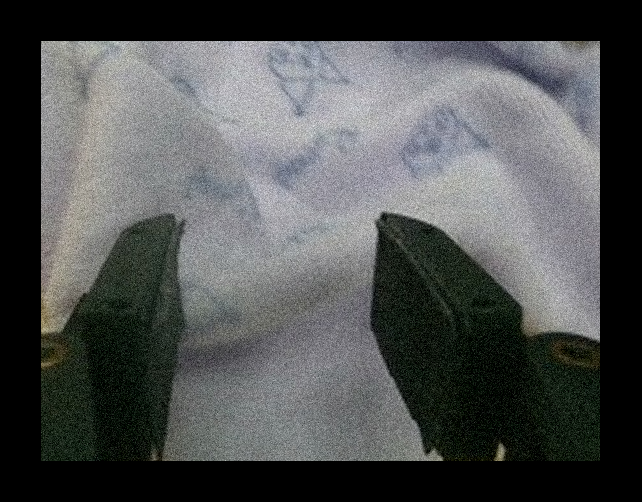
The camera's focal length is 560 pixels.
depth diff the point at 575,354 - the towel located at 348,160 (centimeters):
-8.6
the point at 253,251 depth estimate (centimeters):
12.5
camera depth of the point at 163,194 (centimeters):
10.4
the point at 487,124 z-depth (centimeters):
17.8
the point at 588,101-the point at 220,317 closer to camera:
point at 220,317
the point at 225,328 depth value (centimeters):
10.5
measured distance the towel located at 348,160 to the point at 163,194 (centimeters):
7.0
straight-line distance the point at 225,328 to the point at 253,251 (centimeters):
2.5
